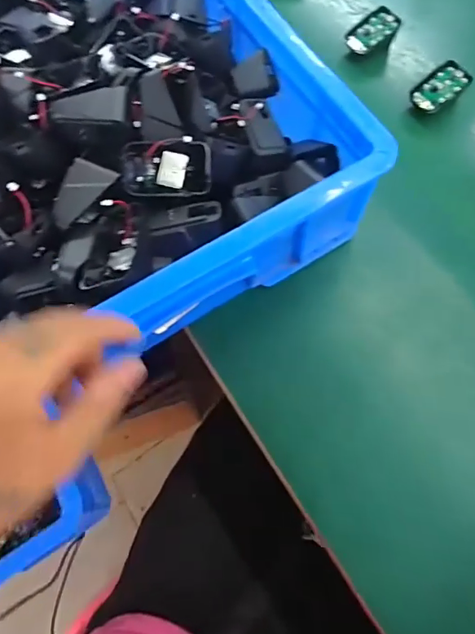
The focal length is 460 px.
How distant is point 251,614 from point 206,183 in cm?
43.5

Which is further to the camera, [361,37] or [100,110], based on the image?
[361,37]

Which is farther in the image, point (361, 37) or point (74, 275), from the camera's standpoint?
point (361, 37)

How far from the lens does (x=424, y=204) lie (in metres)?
0.554

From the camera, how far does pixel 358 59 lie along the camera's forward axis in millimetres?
561

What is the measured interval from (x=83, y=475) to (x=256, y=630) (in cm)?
25.6

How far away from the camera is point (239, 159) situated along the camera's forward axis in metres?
0.391

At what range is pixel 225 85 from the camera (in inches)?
16.28

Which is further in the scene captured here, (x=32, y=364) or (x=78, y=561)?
(x=78, y=561)

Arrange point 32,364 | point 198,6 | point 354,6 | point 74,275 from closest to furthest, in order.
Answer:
point 32,364
point 74,275
point 198,6
point 354,6

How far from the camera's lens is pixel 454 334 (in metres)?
0.464

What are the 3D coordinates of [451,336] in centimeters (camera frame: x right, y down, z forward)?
(21.7, 1.6, 46.5)

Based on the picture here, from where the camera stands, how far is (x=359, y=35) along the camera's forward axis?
1.770ft

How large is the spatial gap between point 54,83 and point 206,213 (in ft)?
0.682

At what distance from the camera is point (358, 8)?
0.582m

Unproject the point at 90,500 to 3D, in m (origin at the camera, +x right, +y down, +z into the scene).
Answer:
(-0.177, 0.214, 0.619)

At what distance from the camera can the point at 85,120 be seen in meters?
0.380

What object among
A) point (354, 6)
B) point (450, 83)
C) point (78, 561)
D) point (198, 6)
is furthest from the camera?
point (78, 561)

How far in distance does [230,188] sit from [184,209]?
0.050 m

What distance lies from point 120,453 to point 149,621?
1.980 feet

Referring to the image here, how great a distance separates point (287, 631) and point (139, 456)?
63.4 cm

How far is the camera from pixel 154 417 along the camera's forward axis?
3.611 ft

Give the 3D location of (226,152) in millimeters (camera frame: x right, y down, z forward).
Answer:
(-9, -142, 378)
